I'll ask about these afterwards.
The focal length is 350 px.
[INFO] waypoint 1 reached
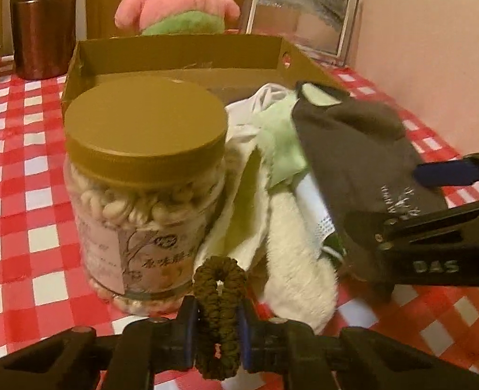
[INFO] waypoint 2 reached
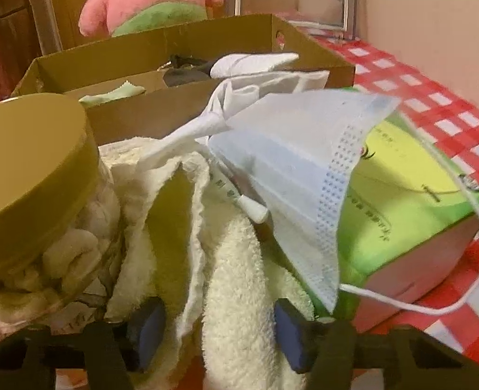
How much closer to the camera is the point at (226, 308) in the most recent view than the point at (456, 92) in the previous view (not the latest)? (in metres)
0.354
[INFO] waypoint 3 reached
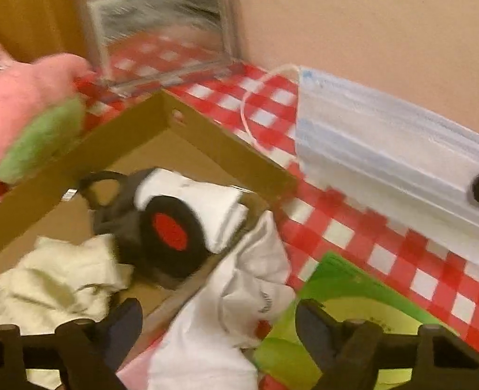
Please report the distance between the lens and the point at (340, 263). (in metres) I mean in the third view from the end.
0.243
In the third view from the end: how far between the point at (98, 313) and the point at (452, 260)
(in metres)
0.227
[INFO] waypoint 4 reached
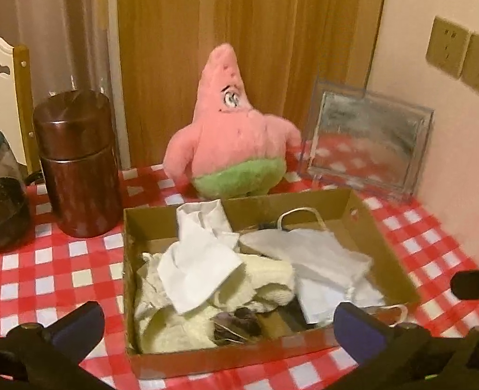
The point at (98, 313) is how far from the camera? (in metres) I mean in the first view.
0.230
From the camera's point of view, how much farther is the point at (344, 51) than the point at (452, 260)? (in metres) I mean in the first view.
0.502
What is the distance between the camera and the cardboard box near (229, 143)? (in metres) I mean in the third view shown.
0.373
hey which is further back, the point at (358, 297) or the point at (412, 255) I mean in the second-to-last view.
point at (412, 255)
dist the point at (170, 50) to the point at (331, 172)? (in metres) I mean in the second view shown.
0.401
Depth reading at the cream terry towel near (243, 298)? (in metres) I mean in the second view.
0.135
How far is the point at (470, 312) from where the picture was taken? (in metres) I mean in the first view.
0.269
